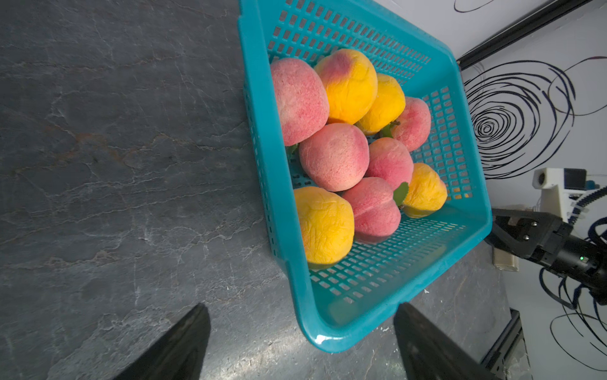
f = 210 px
The pink peach @ [334, 153] sits 148 millimeters from the gripper's fingertips.
The left/right displacement of the teal basket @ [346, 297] relative to the tool tip is 34 millimeters right.
The along-axis distance from the fingertips to the teal basket works out to 48 millimeters.
